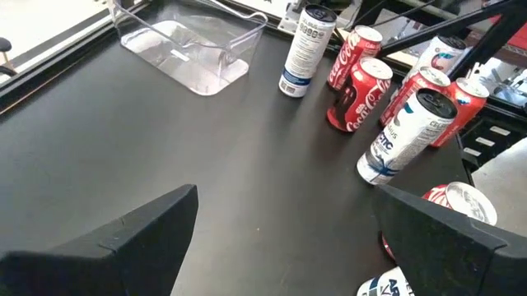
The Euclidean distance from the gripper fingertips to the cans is 295mm.
